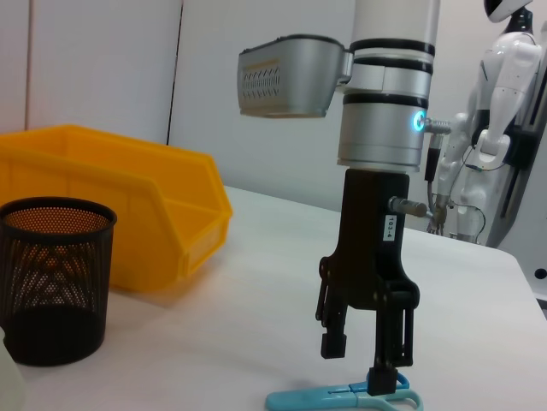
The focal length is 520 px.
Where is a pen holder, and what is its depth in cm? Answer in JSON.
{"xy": [55, 274], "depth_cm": 36.5}
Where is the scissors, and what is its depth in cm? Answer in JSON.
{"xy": [342, 398], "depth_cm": 39.1}
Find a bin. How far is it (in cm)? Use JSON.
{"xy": [129, 198], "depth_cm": 46.7}
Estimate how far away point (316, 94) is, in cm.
30.9
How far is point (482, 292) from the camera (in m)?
0.65
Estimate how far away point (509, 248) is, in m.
2.02
